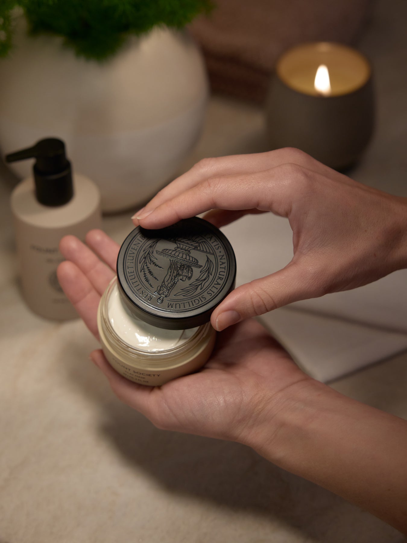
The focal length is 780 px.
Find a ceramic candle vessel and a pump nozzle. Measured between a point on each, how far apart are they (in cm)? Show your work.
Ceramic candle vessel: at (322, 103), depth ≈ 65.6 cm
Pump nozzle: at (48, 171), depth ≈ 56.6 cm
Gap in the image plane ≈ 22.2 cm
Depth gap = 65.6 - 56.6 = 9.0 cm
Total distance = √(gap in the image plane² + depth gap²) = √(22.2² + 9.0²) = 24.0 cm
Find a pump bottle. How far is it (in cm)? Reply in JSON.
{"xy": [49, 222], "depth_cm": 58.2}
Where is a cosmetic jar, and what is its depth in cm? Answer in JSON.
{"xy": [164, 300], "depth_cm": 48.7}
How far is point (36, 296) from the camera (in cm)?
62.1
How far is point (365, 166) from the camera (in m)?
0.759
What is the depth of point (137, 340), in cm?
50.6
